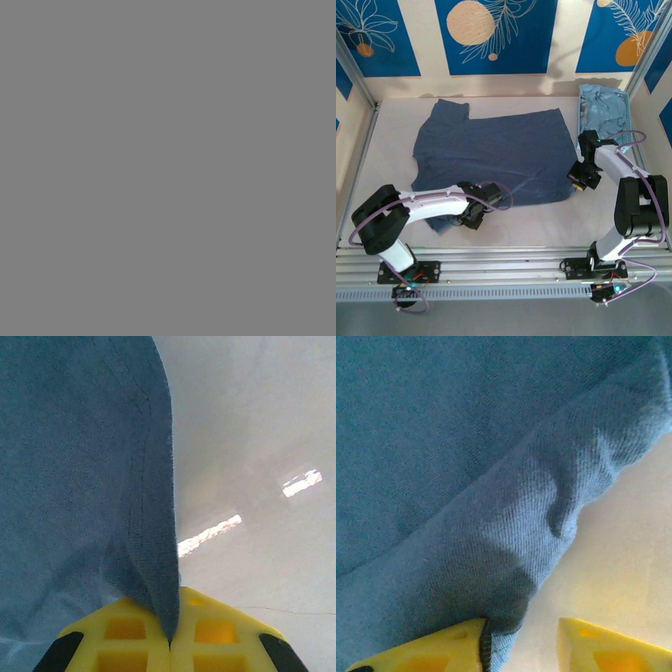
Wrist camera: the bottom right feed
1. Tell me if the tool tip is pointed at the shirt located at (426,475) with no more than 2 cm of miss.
No.
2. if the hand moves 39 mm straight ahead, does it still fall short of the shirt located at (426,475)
No.
